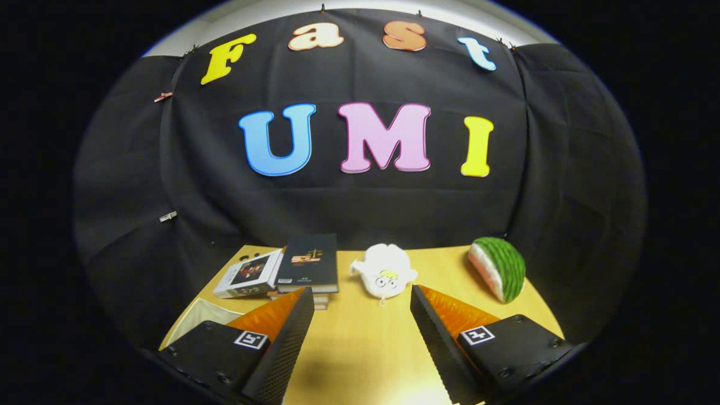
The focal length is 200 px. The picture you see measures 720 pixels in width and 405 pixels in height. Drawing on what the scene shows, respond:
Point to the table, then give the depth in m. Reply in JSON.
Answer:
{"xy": [358, 349], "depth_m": 0.338}

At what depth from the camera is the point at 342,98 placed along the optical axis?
0.627 m

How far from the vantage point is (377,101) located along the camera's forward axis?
63.3 cm

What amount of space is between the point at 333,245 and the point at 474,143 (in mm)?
710

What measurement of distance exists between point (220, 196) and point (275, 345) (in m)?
0.922

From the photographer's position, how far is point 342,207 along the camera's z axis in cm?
79.5

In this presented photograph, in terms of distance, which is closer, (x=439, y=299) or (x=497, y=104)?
(x=439, y=299)

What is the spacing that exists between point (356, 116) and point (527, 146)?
83.6 cm

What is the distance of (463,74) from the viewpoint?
0.571 metres

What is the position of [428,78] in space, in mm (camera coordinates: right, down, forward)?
(257, -549, 590)

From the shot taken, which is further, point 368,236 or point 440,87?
point 368,236

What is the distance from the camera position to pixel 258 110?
628 mm

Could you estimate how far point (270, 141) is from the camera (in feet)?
2.244

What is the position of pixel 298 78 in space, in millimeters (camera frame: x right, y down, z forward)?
(-234, -537, 585)

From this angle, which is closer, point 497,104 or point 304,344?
point 304,344

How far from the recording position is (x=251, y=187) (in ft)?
2.480

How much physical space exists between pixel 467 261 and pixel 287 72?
1.070 meters

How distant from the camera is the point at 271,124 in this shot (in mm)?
655
